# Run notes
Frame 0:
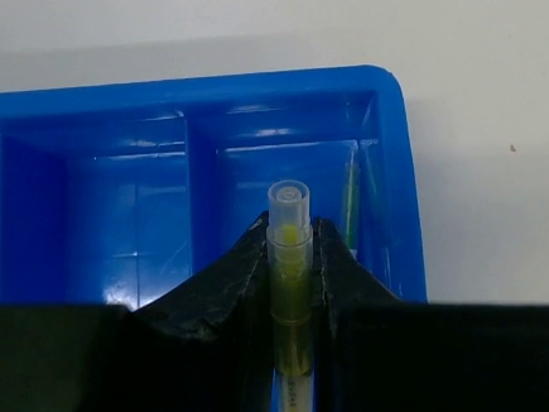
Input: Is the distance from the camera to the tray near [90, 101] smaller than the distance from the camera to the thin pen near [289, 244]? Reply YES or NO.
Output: NO.
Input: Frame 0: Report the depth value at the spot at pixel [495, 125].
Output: About 26.8 cm.
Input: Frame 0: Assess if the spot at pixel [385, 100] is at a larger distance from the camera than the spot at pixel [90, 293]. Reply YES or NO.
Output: NO.
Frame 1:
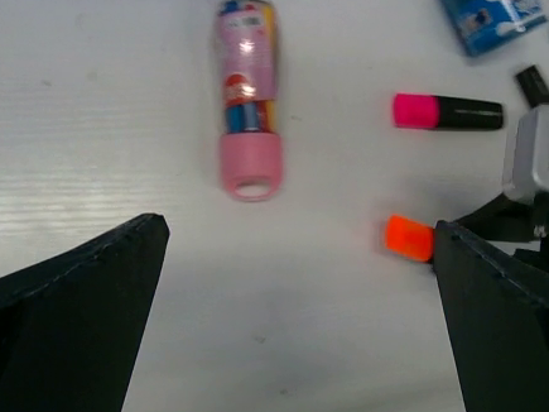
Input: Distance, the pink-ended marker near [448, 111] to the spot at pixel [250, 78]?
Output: About 16.8 cm.
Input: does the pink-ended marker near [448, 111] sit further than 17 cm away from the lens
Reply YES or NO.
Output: YES.
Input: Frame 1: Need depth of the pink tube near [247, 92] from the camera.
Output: About 32.4 cm.
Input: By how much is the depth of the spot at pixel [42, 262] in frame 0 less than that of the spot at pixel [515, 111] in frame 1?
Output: 16.9 cm.
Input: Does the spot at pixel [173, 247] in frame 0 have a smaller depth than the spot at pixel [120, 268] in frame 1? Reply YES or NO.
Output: NO.
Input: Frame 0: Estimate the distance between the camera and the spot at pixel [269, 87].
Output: About 19.6 cm.
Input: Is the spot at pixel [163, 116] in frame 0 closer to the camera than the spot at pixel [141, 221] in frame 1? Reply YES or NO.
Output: NO.
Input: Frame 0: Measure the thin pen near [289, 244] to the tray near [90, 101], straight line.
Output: About 13.2 cm.
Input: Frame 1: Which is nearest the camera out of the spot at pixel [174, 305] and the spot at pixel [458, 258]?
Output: The spot at pixel [458, 258].
